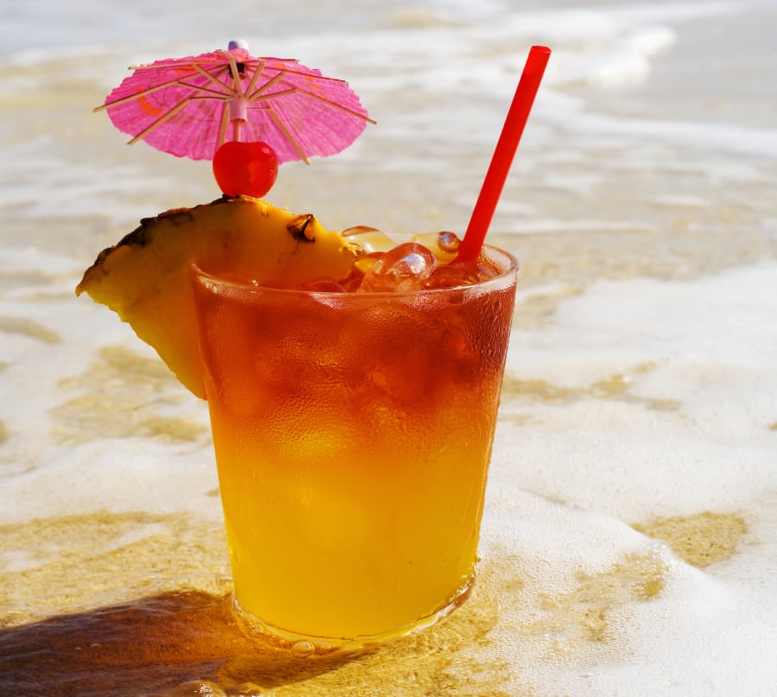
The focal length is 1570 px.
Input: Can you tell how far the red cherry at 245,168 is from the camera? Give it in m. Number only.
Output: 0.456
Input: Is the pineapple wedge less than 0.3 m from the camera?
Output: No.
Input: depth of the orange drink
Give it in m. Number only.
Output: 0.445
